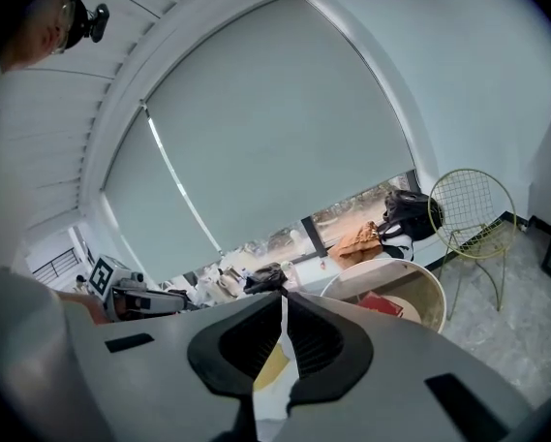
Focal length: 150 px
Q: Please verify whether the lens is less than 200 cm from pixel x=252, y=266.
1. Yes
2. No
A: 1
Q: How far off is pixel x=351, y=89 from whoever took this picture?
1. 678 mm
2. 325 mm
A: 1
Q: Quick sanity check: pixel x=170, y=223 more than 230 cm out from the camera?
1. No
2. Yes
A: 1
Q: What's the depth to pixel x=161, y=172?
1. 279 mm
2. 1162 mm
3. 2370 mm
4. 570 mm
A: 2
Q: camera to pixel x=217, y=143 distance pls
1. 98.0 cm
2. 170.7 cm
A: 1
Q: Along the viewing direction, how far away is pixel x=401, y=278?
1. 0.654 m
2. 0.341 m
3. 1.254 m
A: 1
